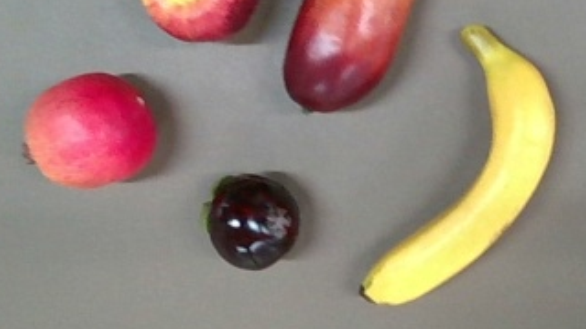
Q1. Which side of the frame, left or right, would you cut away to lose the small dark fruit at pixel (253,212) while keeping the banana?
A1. left

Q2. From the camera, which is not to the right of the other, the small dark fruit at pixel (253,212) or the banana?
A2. the small dark fruit

